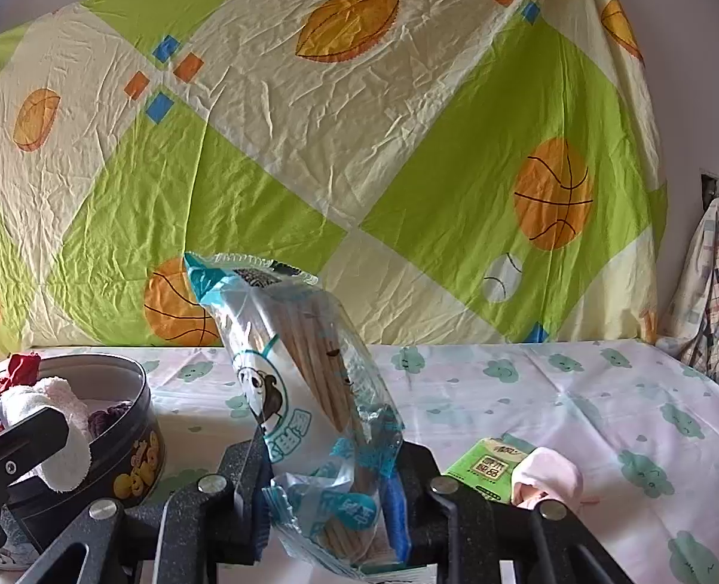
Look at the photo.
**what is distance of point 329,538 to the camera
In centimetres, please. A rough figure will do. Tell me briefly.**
Point 329,538 has a depth from the camera of 7 cm.

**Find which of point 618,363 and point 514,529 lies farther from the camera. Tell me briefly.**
When point 618,363 and point 514,529 are compared by camera distance, the farther is point 618,363.

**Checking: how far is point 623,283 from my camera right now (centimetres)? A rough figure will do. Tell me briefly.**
Measured from the camera, point 623,283 is 45 cm away.

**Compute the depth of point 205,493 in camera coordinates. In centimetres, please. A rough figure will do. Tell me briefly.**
Point 205,493 has a depth from the camera of 7 cm.

